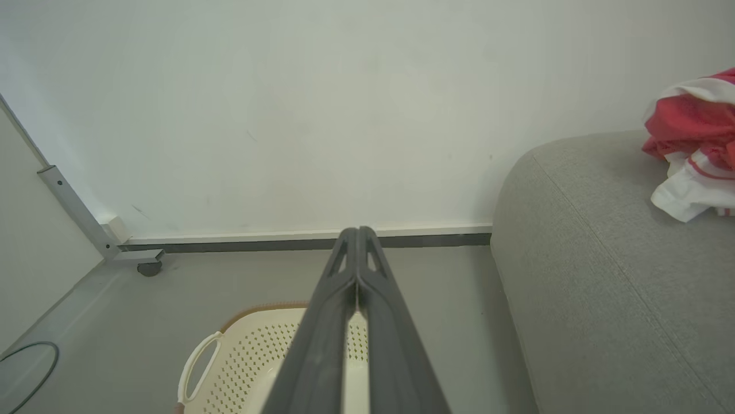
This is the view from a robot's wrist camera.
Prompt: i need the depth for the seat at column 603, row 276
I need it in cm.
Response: 26.9

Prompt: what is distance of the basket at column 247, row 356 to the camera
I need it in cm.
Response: 51.5

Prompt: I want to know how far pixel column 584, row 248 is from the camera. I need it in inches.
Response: 11.9

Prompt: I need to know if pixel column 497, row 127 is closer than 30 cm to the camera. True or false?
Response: false

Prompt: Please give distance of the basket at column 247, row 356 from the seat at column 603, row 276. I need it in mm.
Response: 549

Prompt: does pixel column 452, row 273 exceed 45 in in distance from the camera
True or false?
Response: false

